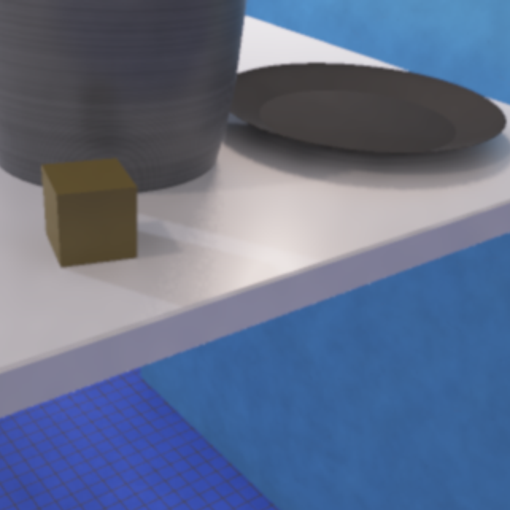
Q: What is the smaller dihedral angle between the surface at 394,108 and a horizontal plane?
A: approx. 0 deg
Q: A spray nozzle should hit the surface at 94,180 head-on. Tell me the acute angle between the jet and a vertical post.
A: approx. 0 deg
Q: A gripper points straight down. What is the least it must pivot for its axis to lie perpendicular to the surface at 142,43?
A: approx. 88 deg
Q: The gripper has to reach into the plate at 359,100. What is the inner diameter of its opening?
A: approx. 252 millimetres
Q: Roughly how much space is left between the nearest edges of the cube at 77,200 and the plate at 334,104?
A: approx. 175 millimetres
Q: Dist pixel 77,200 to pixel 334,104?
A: approx. 386 millimetres
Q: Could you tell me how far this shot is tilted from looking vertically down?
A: approx. 62 deg
